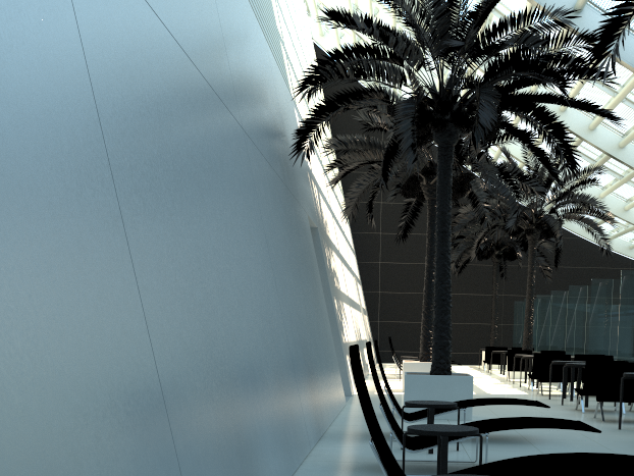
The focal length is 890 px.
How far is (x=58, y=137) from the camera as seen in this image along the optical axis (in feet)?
12.0

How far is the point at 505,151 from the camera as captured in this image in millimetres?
26842

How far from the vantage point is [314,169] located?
2057cm

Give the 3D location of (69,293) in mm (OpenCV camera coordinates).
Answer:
(-878, 203, 3297)

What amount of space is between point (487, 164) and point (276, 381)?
11.0 m

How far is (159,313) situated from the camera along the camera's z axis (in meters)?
4.44

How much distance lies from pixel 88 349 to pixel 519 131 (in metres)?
11.8

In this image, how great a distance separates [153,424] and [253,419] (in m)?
2.41

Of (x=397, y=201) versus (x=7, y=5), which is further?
(x=397, y=201)

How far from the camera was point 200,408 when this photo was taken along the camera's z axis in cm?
477

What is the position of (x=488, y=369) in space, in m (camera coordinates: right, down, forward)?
(5.80, 4.34, 29.68)

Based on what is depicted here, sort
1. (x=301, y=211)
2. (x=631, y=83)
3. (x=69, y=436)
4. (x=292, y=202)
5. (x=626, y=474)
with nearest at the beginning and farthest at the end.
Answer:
(x=69, y=436) → (x=626, y=474) → (x=292, y=202) → (x=301, y=211) → (x=631, y=83)

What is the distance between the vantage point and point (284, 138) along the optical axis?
47.0ft

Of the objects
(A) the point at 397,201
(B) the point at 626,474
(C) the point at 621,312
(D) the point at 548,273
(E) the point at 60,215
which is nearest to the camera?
(E) the point at 60,215

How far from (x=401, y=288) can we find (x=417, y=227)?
2.62 m

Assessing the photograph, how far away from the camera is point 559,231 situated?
24.4 m

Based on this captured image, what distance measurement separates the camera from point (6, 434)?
249 cm

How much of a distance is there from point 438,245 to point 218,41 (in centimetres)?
550

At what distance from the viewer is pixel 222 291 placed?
6.23 metres

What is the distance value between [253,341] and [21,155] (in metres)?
3.95

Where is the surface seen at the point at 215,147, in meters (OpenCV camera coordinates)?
(-0.78, -0.68, 7.39)

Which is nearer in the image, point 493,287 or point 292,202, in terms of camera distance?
point 292,202
